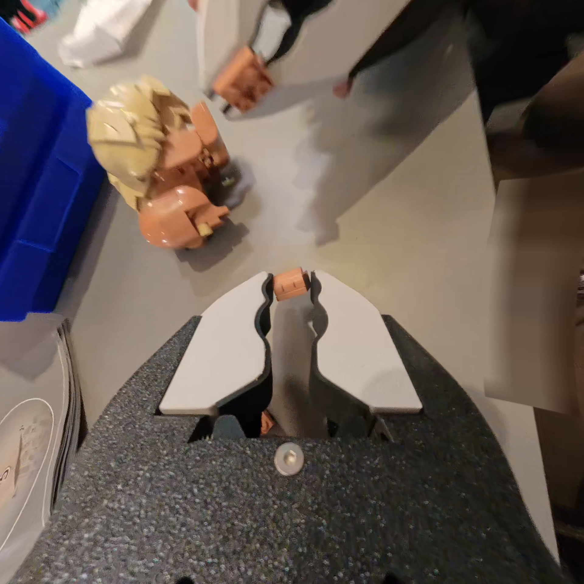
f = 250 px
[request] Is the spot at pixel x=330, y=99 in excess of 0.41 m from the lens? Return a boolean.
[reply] False
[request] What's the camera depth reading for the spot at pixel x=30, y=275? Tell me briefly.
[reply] It's roughly 0.20 m from the lens.
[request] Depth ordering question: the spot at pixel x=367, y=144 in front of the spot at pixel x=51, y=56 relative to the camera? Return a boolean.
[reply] True
